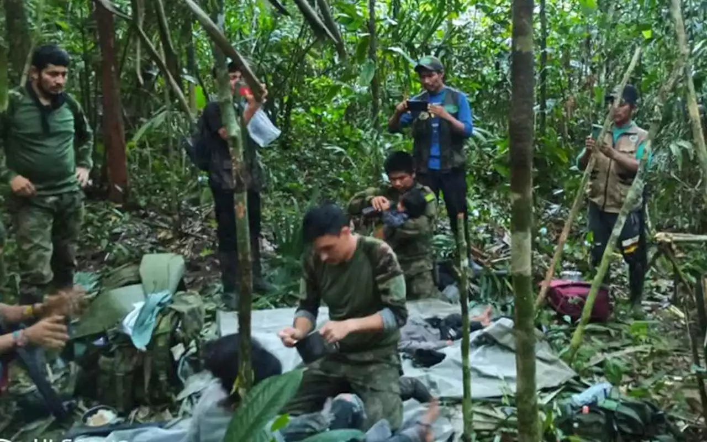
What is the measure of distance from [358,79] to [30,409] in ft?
15.0

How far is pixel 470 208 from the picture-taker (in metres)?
6.40

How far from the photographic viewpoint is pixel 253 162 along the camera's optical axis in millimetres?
4891

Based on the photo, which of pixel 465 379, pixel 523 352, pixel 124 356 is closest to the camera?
pixel 523 352

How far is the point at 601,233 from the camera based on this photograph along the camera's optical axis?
4.98m

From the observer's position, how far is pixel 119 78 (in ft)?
21.4

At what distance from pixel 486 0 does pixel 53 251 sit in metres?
5.16

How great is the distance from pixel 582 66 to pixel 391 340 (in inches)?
241

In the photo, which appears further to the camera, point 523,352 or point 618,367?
point 618,367

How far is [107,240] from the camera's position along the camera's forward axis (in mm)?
5988

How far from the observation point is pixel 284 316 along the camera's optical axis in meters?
4.66

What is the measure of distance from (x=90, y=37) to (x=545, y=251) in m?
4.86

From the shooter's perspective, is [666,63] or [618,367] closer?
[618,367]

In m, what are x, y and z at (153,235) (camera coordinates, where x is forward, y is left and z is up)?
(6.32, 1.74, -0.13)

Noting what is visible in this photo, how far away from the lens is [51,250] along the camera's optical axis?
4.27 m

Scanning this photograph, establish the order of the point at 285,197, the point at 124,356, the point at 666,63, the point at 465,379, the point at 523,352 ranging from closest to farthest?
the point at 523,352 → the point at 465,379 → the point at 124,356 → the point at 666,63 → the point at 285,197

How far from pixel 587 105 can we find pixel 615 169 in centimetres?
337

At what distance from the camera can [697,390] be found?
3.78 meters

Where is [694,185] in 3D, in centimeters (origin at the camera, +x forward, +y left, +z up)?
(526, -247, 26)

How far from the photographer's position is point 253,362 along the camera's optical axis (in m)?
2.54

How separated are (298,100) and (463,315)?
20.0 ft

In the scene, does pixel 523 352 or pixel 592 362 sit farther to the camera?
pixel 592 362

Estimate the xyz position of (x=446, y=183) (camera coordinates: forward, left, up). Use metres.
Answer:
(5.30, -0.67, 0.28)
